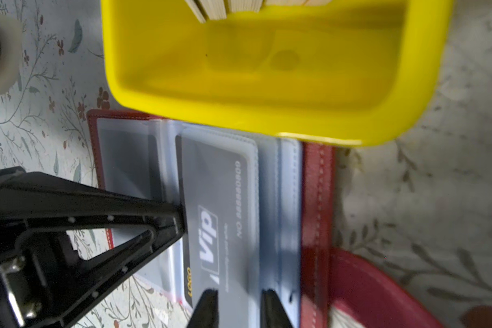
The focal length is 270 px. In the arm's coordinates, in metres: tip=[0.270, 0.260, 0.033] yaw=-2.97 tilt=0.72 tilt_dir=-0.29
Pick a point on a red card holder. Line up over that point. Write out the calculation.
Red card holder: at (317, 206)
Spot straight below the gripper: (264, 286)
Offset right in the image ≈ 0.017 m
Offset up in the image ≈ 0.033 m
Image right, in the arm's axes = (cos(yaw), sin(yaw)) = (cos(-2.97), sin(-2.97)) = (-0.985, -0.171)
Image up, in the arm's axes = (-sin(yaw), cos(yaw)) = (0.171, -0.985)
Move = offset right × image right + offset up × image up = 0.017 × (-0.985, -0.171) + 0.033 × (0.171, -0.985) = (-0.011, -0.035) m
Target = tip + move = (0.270, 0.260) + (-0.011, -0.035) = (0.259, 0.225) m
Length of the move = √((-0.011)² + (-0.035)²) = 0.037 m
Lined up before the move (within 0.02 m)? 0.037 ≥ 0.02, so no
